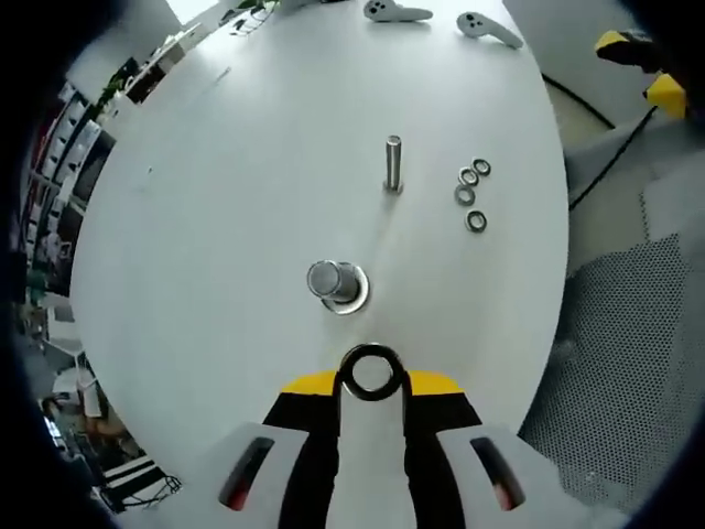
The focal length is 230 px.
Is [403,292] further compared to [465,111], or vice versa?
[465,111]

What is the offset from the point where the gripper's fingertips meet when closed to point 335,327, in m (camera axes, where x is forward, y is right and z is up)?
(0.050, -0.023, 0.005)

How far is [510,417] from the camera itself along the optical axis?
147mm

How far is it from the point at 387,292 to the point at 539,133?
0.264m

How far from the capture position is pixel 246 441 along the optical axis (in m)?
0.049

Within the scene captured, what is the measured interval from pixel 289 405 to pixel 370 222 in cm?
14.7

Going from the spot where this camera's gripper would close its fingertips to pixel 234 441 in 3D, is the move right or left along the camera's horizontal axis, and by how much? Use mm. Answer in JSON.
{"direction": "left", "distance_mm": 39}

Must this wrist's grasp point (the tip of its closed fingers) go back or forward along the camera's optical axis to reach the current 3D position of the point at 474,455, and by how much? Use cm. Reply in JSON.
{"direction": "back", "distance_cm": 7.9}

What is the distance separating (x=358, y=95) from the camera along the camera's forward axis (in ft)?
0.705

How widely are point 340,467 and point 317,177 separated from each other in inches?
10.46

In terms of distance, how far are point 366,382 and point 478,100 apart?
1.053ft

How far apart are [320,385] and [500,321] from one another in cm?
14.8

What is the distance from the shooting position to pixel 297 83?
231 mm

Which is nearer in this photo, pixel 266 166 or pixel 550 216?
pixel 550 216

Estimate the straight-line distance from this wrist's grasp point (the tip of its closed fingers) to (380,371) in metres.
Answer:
0.051

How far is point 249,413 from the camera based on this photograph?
167mm

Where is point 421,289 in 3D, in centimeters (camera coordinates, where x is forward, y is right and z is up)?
(17.4, 3.9, -1.5)

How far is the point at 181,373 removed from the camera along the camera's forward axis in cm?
17.8

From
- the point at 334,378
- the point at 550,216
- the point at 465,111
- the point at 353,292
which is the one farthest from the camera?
the point at 465,111

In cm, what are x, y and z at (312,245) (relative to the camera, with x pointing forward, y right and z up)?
(18.7, -4.7, 2.0)

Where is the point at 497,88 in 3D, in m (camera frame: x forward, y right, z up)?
(0.207, 0.172, 0.242)

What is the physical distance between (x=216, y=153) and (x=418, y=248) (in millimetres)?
267

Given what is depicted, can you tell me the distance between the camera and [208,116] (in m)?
0.243

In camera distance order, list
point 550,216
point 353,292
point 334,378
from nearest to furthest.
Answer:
point 334,378 → point 353,292 → point 550,216

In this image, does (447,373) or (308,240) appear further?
(308,240)

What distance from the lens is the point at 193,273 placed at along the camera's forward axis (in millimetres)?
195

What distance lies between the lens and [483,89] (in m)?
0.207
